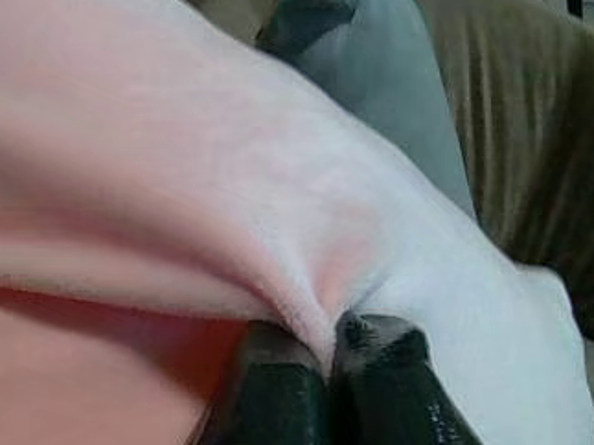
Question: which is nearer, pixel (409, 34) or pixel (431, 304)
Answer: pixel (431, 304)

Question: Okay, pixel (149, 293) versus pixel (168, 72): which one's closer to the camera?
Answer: pixel (149, 293)

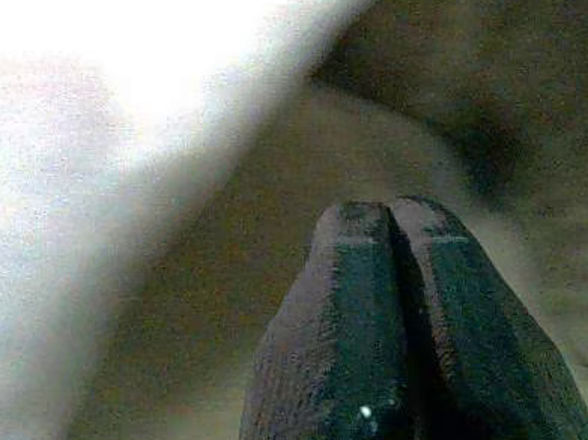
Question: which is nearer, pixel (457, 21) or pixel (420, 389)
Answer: pixel (420, 389)

